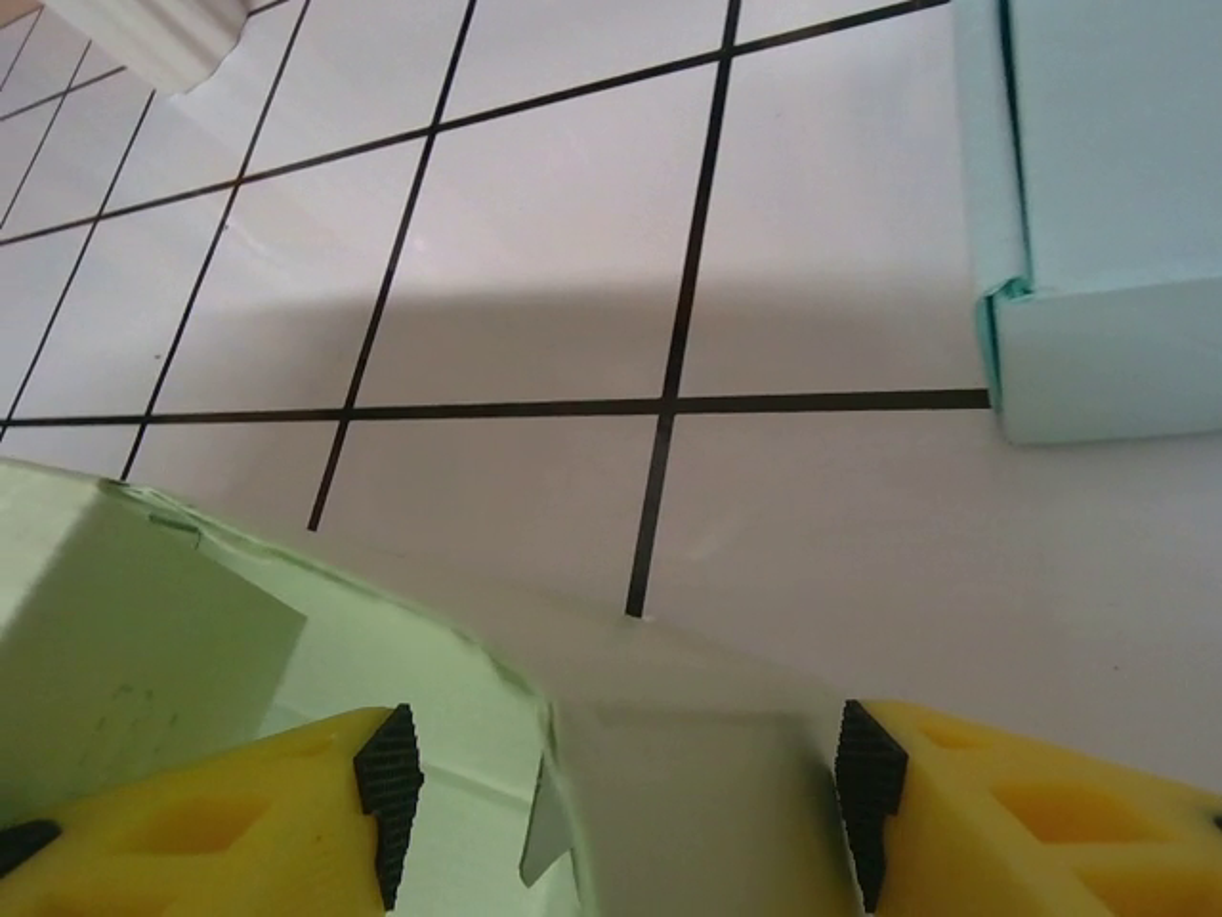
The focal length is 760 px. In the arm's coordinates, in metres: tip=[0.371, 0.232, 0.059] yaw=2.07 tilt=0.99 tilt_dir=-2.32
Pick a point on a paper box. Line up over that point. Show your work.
Paper box: pixel (1093, 115)
Spot straight below the gripper: (750, 768)
Offset right in the picture ≈ 0.070 m
Offset up in the picture ≈ 0.076 m
Picture right, in the arm's axes = (cos(yaw), sin(yaw)) = (cos(2.07), sin(2.07)) = (-0.479, 0.878)
Picture up, in the arm's axes = (-sin(yaw), cos(yaw)) = (-0.878, -0.479)
Move = offset right × picture right + offset up × picture up = 0.070 × (-0.479, 0.878) + 0.076 × (-0.878, -0.479) = (-0.100, 0.025) m
Goal = tip + move = (0.371, 0.232) + (-0.100, 0.025) = (0.271, 0.257) m
Length of the move = √((-0.100)² + 0.025²) = 0.103 m
Lined up before moving (within 0.02 m)? 0.103 ≥ 0.02, so no
